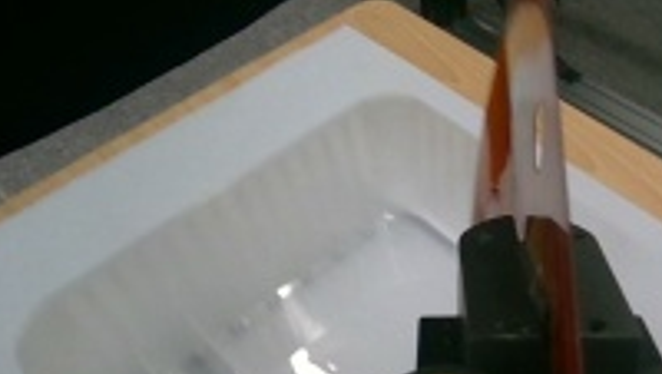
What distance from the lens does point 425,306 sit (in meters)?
0.420

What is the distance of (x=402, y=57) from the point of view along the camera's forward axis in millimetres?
585

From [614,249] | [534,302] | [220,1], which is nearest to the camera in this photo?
[534,302]

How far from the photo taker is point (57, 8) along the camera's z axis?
1250 mm

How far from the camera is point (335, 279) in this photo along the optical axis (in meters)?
0.443

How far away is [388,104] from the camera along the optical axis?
0.414 m

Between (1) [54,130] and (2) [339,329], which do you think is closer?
(2) [339,329]

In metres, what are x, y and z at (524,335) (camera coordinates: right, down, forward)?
(0.021, 0.017, 0.077)

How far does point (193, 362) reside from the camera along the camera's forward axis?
42.1 centimetres

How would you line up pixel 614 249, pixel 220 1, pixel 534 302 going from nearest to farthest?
pixel 534 302 < pixel 614 249 < pixel 220 1

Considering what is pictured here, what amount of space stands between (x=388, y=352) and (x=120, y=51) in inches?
43.58

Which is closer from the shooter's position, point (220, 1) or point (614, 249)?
point (614, 249)

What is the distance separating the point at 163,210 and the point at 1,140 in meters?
0.910

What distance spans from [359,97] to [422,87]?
49 millimetres

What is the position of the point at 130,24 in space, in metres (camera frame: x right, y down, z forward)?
(-0.341, -0.282, 1.363)

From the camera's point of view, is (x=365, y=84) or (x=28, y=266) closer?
(x=28, y=266)

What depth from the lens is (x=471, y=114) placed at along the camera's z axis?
53.2 centimetres

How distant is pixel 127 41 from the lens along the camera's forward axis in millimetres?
1377

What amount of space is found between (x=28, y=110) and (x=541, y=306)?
134.6cm

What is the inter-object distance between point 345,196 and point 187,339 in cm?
12.1

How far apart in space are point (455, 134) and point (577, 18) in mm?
1376

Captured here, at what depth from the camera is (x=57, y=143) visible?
153.5 centimetres

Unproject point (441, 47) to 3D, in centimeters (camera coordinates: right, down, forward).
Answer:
(9.6, -11.8, 61.2)
